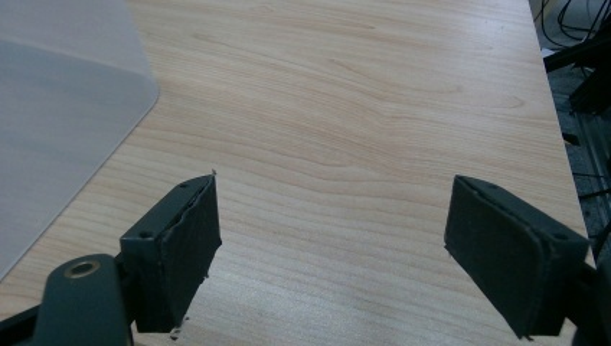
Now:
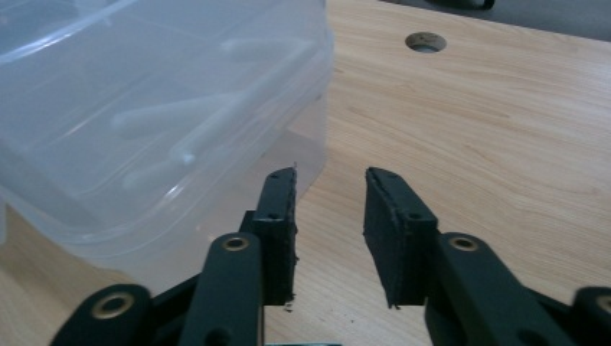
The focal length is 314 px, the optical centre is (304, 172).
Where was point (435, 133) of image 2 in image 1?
[296, 51]
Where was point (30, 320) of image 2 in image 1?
out of view
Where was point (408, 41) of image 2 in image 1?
out of view
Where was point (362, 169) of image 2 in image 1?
[209, 99]
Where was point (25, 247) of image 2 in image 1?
out of view
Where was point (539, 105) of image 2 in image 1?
[403, 15]
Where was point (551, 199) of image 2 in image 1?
[419, 102]
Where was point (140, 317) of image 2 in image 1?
on the gripper
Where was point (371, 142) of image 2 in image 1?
[218, 68]
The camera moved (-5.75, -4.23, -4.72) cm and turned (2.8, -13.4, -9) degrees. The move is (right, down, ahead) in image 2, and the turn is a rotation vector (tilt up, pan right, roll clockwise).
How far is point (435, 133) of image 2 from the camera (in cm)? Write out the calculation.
Match in image 1: (296, 51)
Lens distortion: small
Without the rotation = (296, 51) rotated by (-2.8, 13.4, 9) degrees = (388, 71)
Disparity in y = 71 - 133 = -62 px
Pixels from centre = 71 - 172 = -101 px
Depth = (focal length · move down - pixels from centre · move ahead) / disparity = (314 · (-4.23) - (-101) · (-4.72)) / (-62) = (-1328.22 - 476.72) / (-62) = -1804.94 / (-62) = 29.1 cm
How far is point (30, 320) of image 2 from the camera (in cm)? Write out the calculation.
Match in image 1: out of view, so can't triangulate
Depth by eye ≈ 20.9 cm
